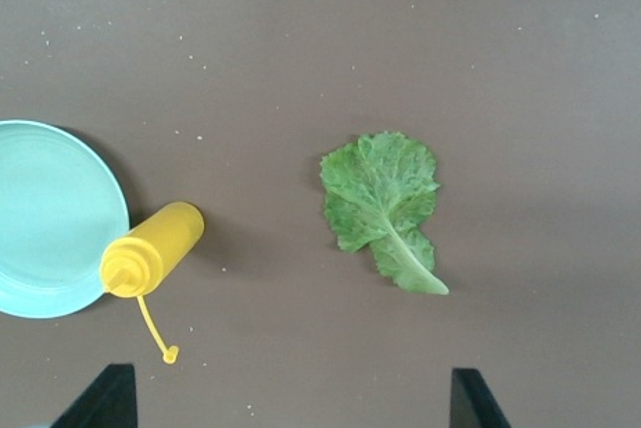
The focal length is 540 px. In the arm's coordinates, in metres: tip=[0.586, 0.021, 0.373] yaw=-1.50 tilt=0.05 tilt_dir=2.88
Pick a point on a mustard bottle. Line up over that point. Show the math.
Mustard bottle: pixel (151, 252)
Going straight down, the gripper lands at: (324, 186)
Gap right in the image ~ -0.126 m
Gap up in the image ~ -0.027 m
Image right, in the arm's axes = (cos(yaw), sin(yaw)) = (cos(-1.50), sin(-1.50)) = (0.071, -0.997)
Image up, in the arm's axes = (-sin(yaw), cos(yaw)) = (0.997, 0.071)
Move = gap right * image right + gap up * image up = -0.126 * (0.071, -0.997) + (-0.027) * (0.997, 0.071) = (-0.036, 0.124) m
Target = tip + move = (0.586, 0.021) + (-0.036, 0.124) = (0.550, 0.145) m
Length of the move = sqrt((-0.036)**2 + 0.124**2) = 0.129 m
Lined up to begin with (within 0.02 m)? 0.129 >= 0.02, so no
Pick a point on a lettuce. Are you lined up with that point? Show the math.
Lettuce: pixel (383, 203)
Going straight down, the gripper lands at: (324, 186)
Gap right in the image ~ 0.057 m
Gap up in the image ~ -0.017 m
Image right, in the arm's axes = (cos(yaw), sin(yaw)) = (cos(-1.50), sin(-1.50)) = (0.071, -0.997)
Image up, in the arm's axes = (-sin(yaw), cos(yaw)) = (0.997, 0.071)
Move = gap right * image right + gap up * image up = 0.057 * (0.071, -0.997) + (-0.017) * (0.997, 0.071) = (-0.013, -0.058) m
Target = tip + move = (0.586, 0.021) + (-0.013, -0.058) = (0.573, -0.037) m
Length of the move = sqrt((-0.013)**2 + (-0.058)**2) = 0.059 m
Lined up (within 0.02 m)? 0.059 >= 0.02, so no
